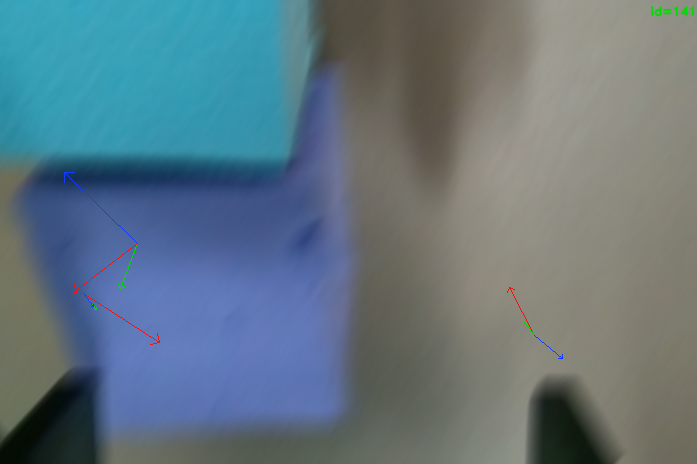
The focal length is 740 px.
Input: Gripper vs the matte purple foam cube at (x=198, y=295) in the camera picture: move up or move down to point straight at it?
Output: Up in the wrist-cam view.
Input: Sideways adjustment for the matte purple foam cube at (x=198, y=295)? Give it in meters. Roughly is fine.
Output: 0.02m left, roughly.
